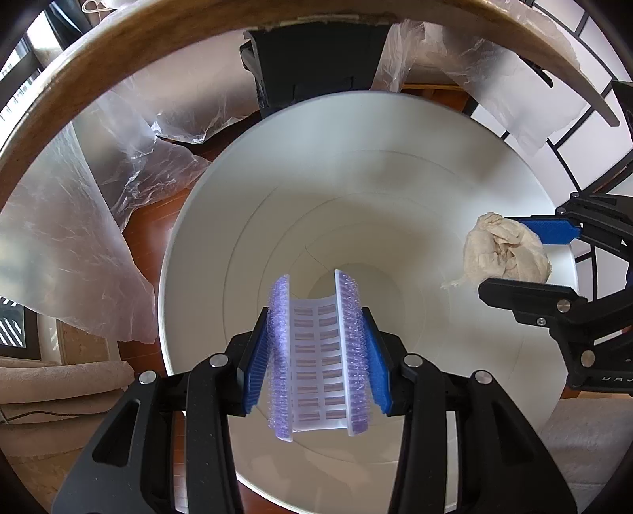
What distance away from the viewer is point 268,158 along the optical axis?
0.133 m

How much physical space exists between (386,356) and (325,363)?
0.079ft

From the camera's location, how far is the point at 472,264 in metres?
0.105

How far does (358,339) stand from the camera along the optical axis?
0.296 feet

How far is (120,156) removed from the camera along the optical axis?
0.363 metres

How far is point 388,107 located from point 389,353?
14.1 centimetres

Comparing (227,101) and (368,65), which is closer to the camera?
(368,65)

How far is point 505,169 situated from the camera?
0.434ft

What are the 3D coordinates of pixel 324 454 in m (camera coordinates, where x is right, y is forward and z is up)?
(0.007, 0.123, -0.131)

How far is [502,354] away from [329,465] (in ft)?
0.570

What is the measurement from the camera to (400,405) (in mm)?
62

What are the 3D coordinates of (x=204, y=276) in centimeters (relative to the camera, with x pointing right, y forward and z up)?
(-6.1, 12.6, -1.0)

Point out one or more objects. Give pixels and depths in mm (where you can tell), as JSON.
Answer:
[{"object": "desk", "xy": [79, 67]}, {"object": "white bin", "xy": [190, 222], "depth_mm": 116}, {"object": "purple bristled hair roller", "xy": [317, 356], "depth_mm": 89}]

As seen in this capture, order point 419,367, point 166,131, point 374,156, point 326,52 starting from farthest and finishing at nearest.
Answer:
point 166,131, point 374,156, point 326,52, point 419,367

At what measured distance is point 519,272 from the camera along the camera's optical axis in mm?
89

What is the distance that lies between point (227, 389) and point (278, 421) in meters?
0.023

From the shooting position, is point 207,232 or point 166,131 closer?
point 207,232

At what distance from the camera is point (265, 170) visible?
136 millimetres
